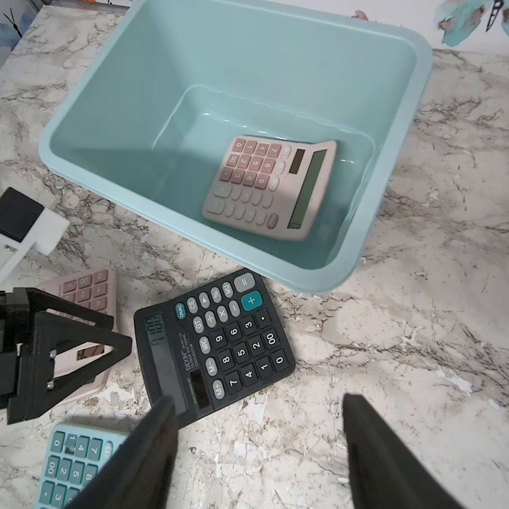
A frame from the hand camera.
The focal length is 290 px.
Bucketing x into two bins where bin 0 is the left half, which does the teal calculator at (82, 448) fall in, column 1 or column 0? Column 0
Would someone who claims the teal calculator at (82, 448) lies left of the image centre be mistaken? No
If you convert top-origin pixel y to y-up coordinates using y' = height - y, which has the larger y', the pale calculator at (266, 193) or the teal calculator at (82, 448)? The pale calculator
